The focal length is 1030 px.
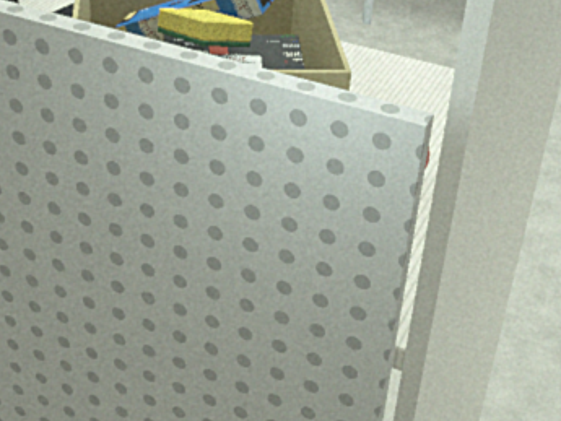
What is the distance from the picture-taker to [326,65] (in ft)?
3.964

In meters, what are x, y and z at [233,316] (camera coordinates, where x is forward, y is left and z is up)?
(0.897, 0.041, -0.092)

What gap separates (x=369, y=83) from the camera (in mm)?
1427

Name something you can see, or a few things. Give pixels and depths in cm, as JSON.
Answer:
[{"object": "sponge", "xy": [205, 28], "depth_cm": 114.4}]

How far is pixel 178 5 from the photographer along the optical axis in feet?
4.342

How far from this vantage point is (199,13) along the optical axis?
3.950 ft

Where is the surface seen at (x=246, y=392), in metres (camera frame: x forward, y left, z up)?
(0.941, 0.031, -0.166)

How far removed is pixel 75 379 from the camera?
1041 millimetres

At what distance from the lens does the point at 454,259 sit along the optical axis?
3.159 ft

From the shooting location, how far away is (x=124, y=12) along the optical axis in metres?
1.438

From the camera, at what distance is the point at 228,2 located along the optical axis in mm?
1280
